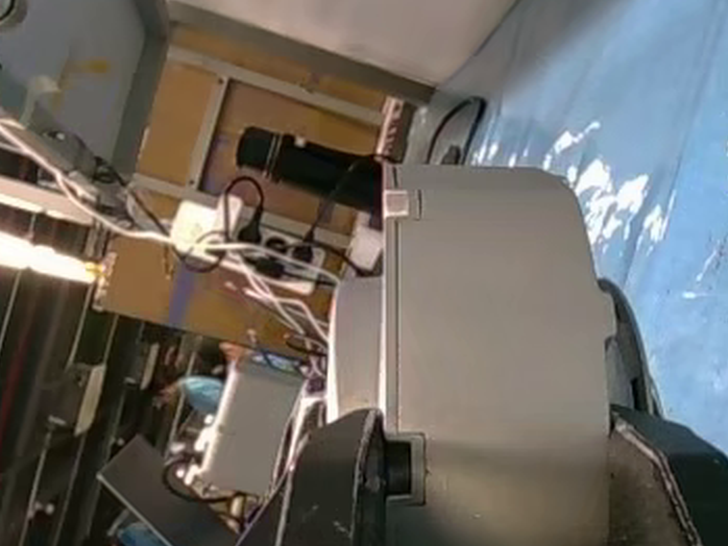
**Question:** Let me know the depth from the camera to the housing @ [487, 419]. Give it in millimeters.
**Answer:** 86

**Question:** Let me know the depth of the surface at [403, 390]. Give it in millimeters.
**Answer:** 88

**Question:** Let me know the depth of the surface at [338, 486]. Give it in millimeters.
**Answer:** 75

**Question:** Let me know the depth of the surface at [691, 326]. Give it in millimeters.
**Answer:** 324

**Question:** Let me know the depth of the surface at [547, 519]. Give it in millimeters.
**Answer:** 85

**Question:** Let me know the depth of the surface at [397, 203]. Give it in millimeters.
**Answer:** 104

